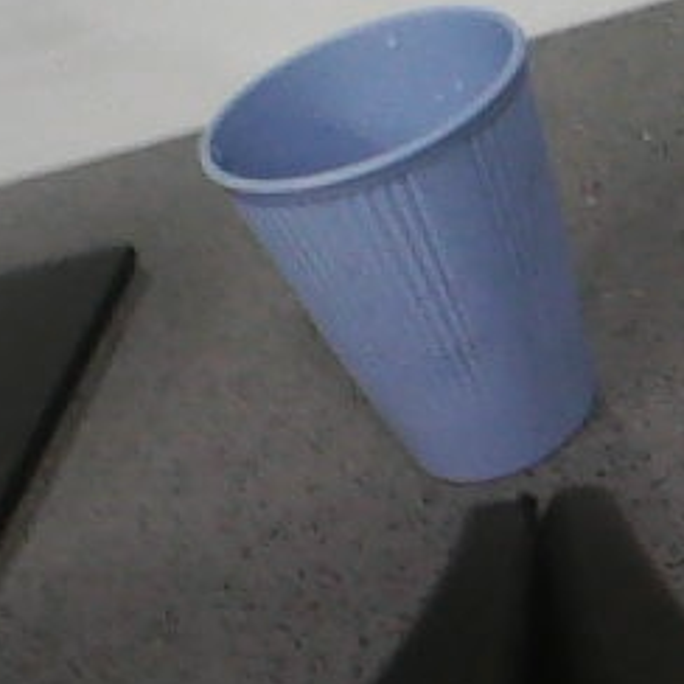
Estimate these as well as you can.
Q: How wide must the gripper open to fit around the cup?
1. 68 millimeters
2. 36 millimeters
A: 1. 68 millimeters
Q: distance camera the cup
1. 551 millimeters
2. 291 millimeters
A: 2. 291 millimeters
